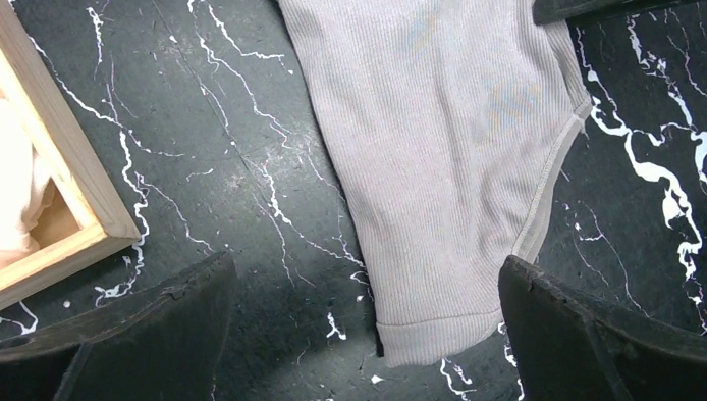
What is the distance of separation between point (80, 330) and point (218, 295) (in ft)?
0.165

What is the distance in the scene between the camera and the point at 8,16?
7.78 inches

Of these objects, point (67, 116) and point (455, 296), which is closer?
point (67, 116)

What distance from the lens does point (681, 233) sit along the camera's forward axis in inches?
10.51

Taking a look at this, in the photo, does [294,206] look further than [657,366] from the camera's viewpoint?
Yes

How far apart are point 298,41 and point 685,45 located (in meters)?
0.251

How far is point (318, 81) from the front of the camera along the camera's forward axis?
23.4cm

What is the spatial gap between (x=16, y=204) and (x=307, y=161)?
0.121 meters

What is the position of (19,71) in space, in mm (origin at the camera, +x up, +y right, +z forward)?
(48, -125, 171)

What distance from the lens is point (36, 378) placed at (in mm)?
62

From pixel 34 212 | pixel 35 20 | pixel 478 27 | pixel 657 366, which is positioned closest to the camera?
pixel 657 366

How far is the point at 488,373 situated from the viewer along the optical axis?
0.237 metres

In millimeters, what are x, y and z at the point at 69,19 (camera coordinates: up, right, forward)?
(86, -135, 216)

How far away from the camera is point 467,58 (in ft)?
0.823

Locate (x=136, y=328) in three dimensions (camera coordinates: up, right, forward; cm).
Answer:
(-2.5, -4.3, 8.7)

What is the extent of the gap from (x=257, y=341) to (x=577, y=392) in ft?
0.533

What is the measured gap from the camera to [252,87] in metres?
0.229

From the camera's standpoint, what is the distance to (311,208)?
229 millimetres

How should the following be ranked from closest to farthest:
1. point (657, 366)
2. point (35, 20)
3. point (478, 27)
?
point (657, 366)
point (35, 20)
point (478, 27)

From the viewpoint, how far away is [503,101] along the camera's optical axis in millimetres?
251

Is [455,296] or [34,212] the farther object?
[455,296]

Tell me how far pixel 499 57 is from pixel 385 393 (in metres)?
0.198

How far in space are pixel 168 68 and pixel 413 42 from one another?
129 millimetres
